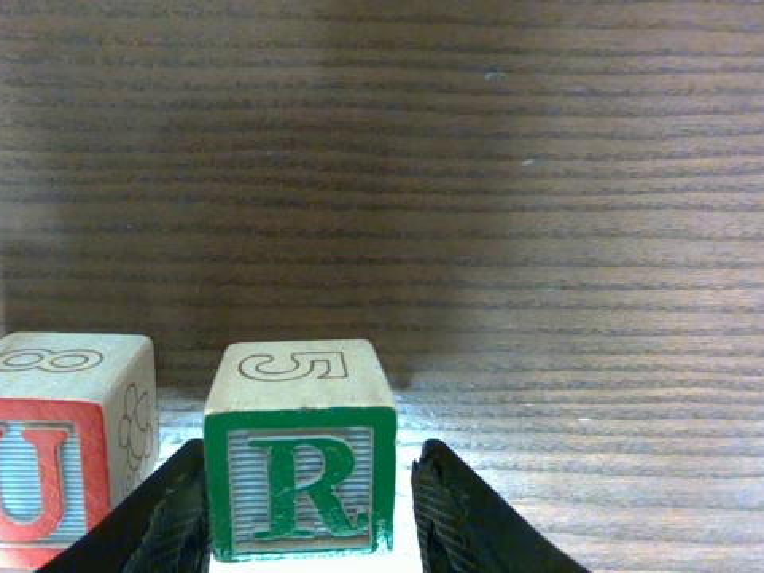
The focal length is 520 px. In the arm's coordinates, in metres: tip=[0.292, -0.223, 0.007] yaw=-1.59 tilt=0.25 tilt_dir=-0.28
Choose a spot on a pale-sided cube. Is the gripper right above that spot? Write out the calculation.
Pale-sided cube: at (300, 422)
Where the gripper would land: (304, 469)
Offset right in the picture ≈ -0.001 m
Offset up in the picture ≈ 0.015 m
Picture right, in the arm's axes = (cos(yaw), sin(yaw)) = (cos(-1.59), sin(-1.59)) = (-0.019, -1.000)
Picture up, in the arm's axes = (-sin(yaw), cos(yaw)) = (1.000, -0.019)
Move = offset right · picture right + offset up · picture up = -0.001 · (-0.019, -1.000) + 0.015 · (1.000, -0.019) = (0.015, 0.001) m
Goal = tip + move = (0.292, -0.223) + (0.015, 0.001) = (0.307, -0.222) m
Distance to move = √(0.015² + 0.001²) = 0.015 m
Lined up (within 0.02 m)? 0.015 < 0.02, so yes
